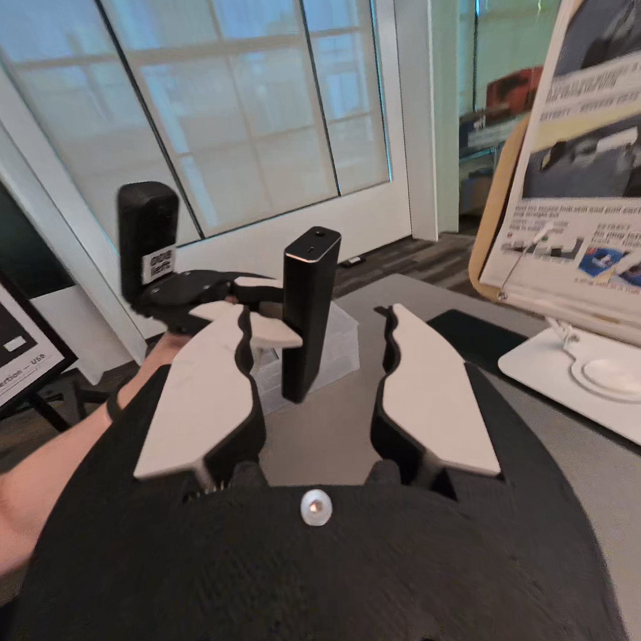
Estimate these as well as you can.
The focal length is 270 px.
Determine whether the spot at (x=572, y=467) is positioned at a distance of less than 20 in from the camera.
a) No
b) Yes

b

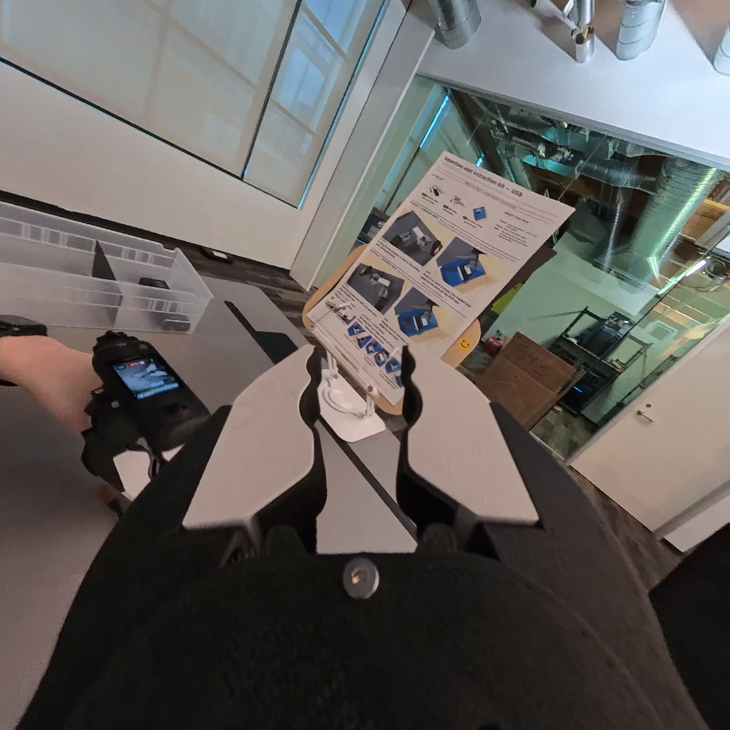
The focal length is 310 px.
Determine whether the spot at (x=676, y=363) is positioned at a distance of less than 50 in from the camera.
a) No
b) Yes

a

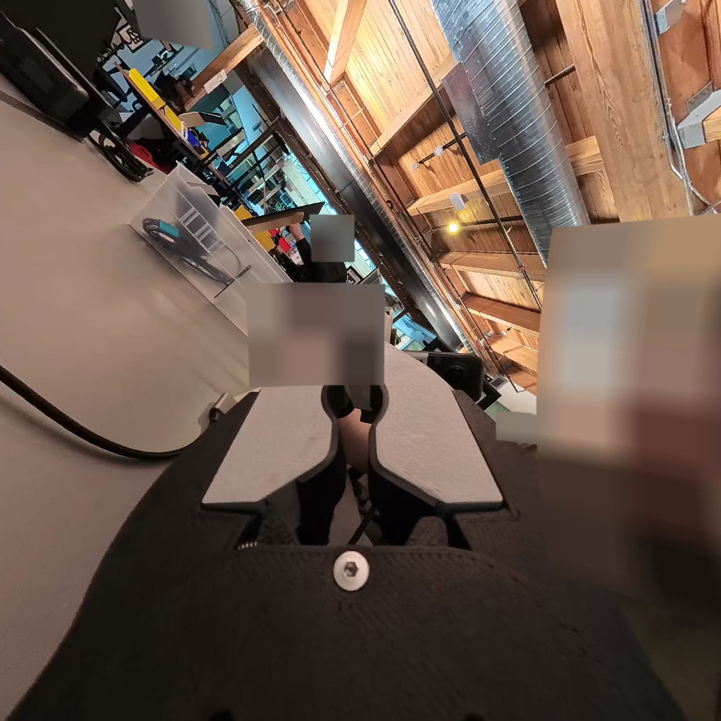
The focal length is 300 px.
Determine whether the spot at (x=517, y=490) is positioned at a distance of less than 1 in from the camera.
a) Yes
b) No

b

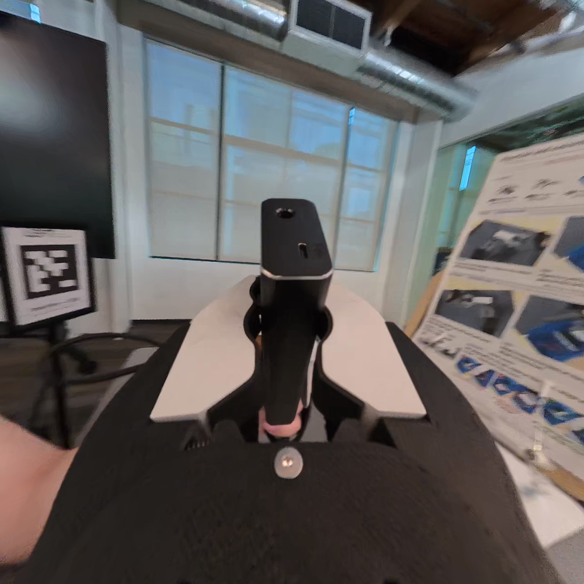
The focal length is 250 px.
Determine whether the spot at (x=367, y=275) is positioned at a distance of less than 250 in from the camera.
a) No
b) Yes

b

